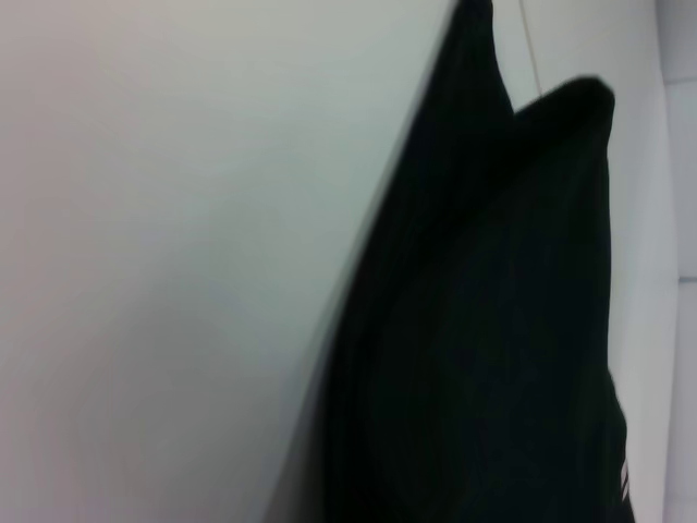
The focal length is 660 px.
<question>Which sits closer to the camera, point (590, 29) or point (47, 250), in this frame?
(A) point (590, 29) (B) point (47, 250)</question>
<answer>(B)</answer>
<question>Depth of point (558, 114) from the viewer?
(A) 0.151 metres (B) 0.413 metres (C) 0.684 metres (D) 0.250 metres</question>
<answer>(D)</answer>
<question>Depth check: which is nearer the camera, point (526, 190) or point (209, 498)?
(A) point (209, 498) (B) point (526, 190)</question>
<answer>(A)</answer>
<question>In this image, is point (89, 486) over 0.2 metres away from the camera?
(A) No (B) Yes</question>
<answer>(A)</answer>
